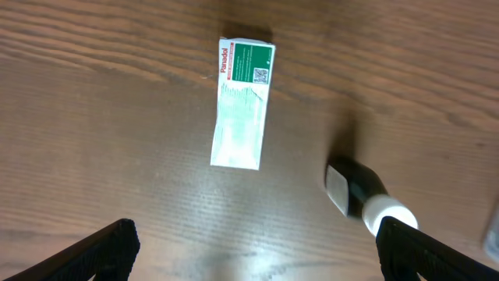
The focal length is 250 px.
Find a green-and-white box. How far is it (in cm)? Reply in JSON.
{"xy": [245, 54], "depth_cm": 22.8}
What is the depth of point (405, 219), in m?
0.173
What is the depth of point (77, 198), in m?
0.282
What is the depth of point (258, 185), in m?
0.285
